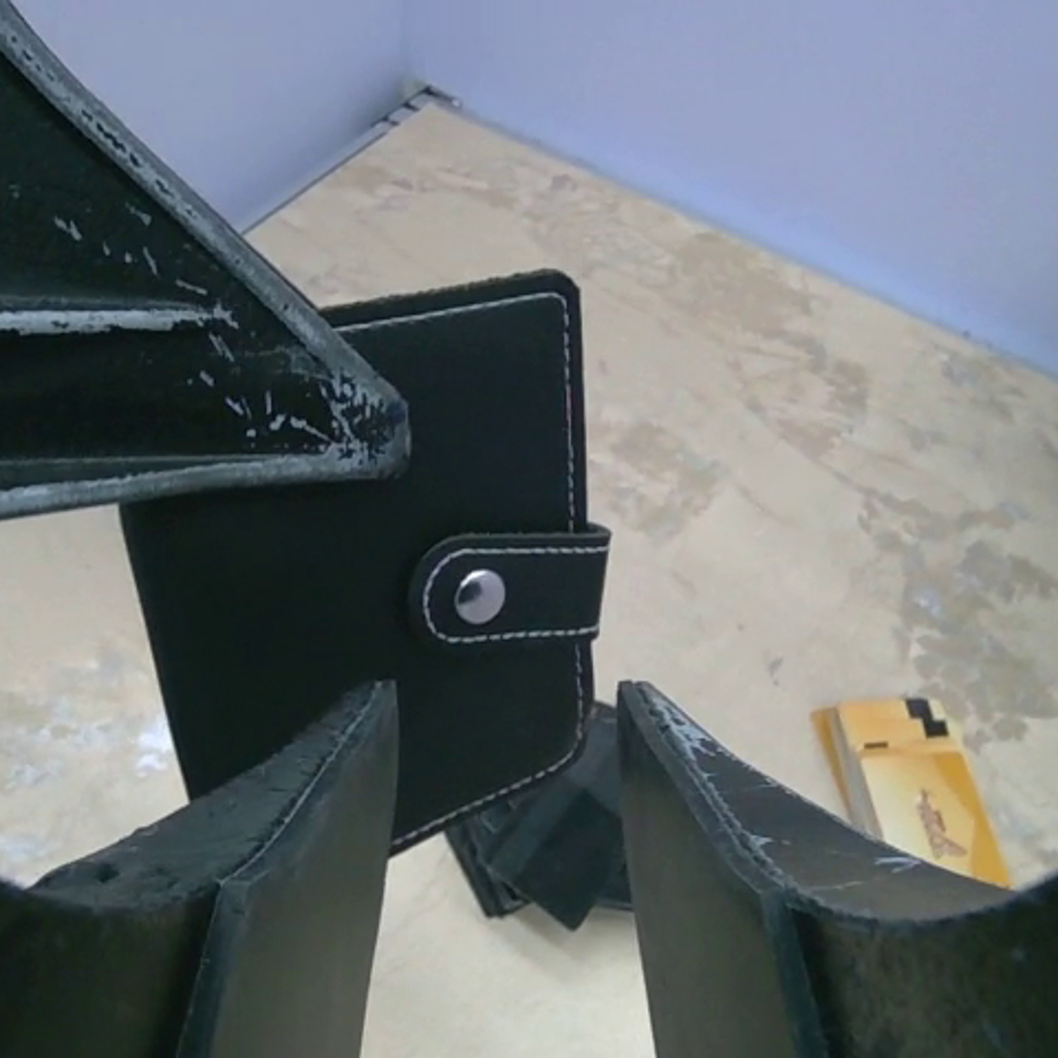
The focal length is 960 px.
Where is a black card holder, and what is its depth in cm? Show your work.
Position in the image: (322, 589)
Edge pixels: (145, 617), (606, 537)
Apparent size = √((606 - 145)² + (617 - 537)²) = 468 px
Real size ≈ 8.0 cm
Distance = focal length · real size / apparent size = 960 · 8.0 / 468 = 16.4 cm
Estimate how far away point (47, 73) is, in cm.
10.8
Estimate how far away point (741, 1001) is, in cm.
6.3
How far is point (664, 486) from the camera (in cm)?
59.4
